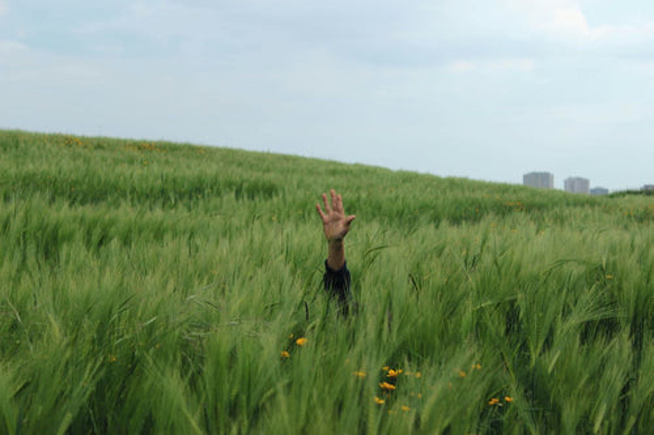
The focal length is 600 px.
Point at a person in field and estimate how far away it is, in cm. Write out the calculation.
Position in the image: (336, 248)
Edges: (331, 190), (344, 314)
Size in pixels = sqrt((344 - 331)^2 + (314 - 190)^2) = 125 px
Physical size: about 44.0 cm
Depth = focal length * physical size / size in pixels = 600 * 44.0 / 125 = 211.2 cm
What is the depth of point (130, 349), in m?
1.532
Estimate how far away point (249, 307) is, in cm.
179.6
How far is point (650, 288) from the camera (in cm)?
226.7
